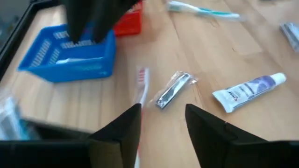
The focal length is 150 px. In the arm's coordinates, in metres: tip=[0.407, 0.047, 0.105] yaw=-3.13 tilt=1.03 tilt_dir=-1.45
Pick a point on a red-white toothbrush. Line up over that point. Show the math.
Red-white toothbrush: pixel (141, 84)
Going straight down, the gripper lands at: (174, 151)
Offset right in the picture ≈ -0.045 m
Offset up in the picture ≈ 0.110 m
Picture right, in the arm's axes = (cos(yaw), sin(yaw)) = (cos(-3.13), sin(-3.13)) = (-1.000, -0.012)
Picture up, in the arm's axes = (-sin(yaw), cos(yaw)) = (0.012, -1.000)
Move = offset right * picture right + offset up * picture up = -0.045 * (-1.000, -0.012) + 0.110 * (0.012, -1.000) = (0.046, -0.109) m
Target = tip + move = (0.407, 0.047) + (0.046, -0.109) = (0.453, -0.062) m
Length of the move = sqrt(0.046^2 + (-0.109)^2) = 0.118 m
Lined up already (within 0.02 m)? 0.118 >= 0.02, so no
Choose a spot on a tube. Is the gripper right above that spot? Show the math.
Tube: pixel (247, 90)
Going straight down, the gripper lands at: (174, 151)
Offset right in the picture ≈ 0.109 m
Offset up in the picture ≈ 0.069 m
Picture right, in the arm's axes = (cos(yaw), sin(yaw)) = (cos(-3.13), sin(-3.13)) = (-1.000, -0.012)
Picture up, in the arm's axes = (-sin(yaw), cos(yaw)) = (0.012, -1.000)
Move = offset right * picture right + offset up * picture up = 0.109 * (-1.000, -0.012) + 0.069 * (0.012, -1.000) = (-0.108, -0.070) m
Target = tip + move = (0.407, 0.047) + (-0.108, -0.070) = (0.299, -0.023) m
Length of the move = sqrt((-0.108)^2 + (-0.070)^2) = 0.129 m
Lined up (within 0.02 m)? 0.129 >= 0.02, so no
